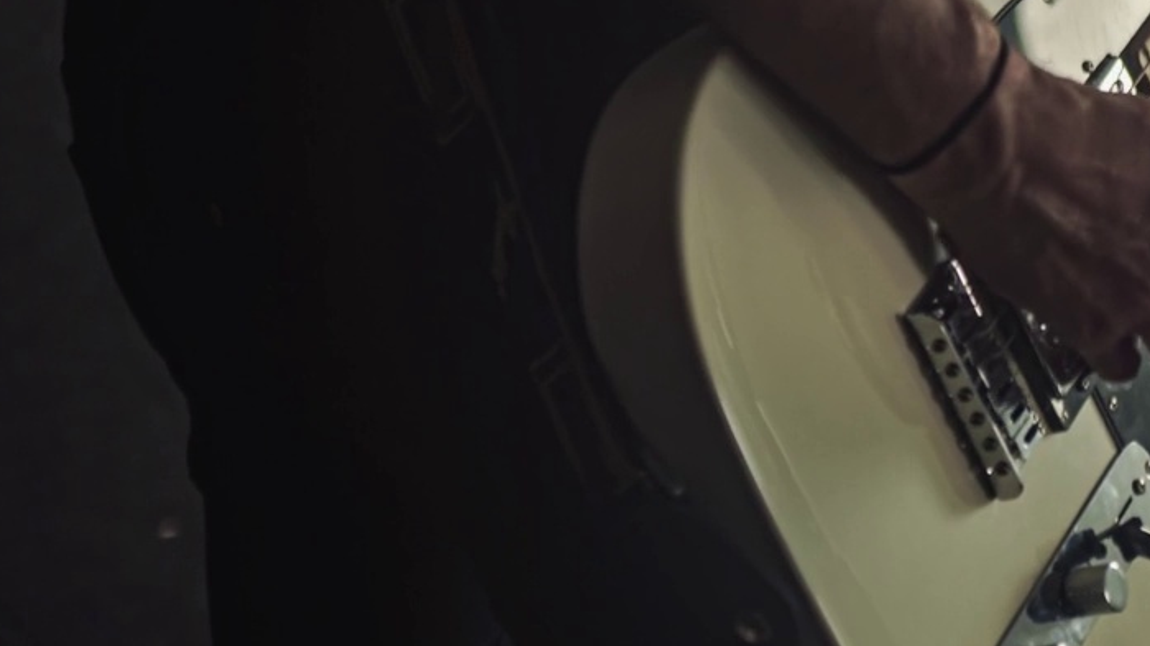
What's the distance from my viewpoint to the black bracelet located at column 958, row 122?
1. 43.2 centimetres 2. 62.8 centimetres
2. 62.8 centimetres
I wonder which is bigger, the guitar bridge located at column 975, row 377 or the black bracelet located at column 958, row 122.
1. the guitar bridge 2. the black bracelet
1. the guitar bridge
